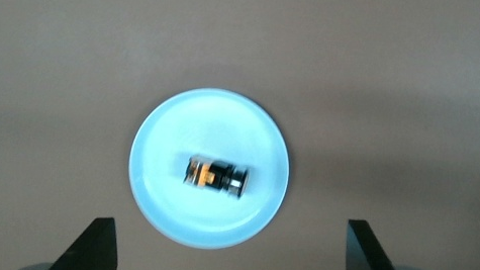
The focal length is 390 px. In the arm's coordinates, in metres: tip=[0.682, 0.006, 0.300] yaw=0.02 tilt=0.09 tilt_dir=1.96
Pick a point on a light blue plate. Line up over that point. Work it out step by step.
Light blue plate: pixel (213, 123)
Going straight down, the gripper lands at: (255, 144)
Gap right in the image ≈ -0.050 m
Gap up in the image ≈ 0.024 m
Image right, in the arm's axes = (cos(yaw), sin(yaw)) = (cos(0.02), sin(0.02)) = (1.000, 0.020)
Image up, in the arm's axes = (-sin(yaw), cos(yaw)) = (-0.020, 1.000)
Move = gap right · image right + gap up · image up = -0.050 · (1.000, 0.020) + 0.024 · (-0.020, 1.000) = (-0.050, 0.023) m
Target = tip + move = (0.682, 0.006) + (-0.050, 0.023) = (0.632, 0.029) m
Distance to move = √((-0.050)² + 0.023²) = 0.055 m
Lined up to begin with (within 0.02 m)? 0.055 ≥ 0.02, so no
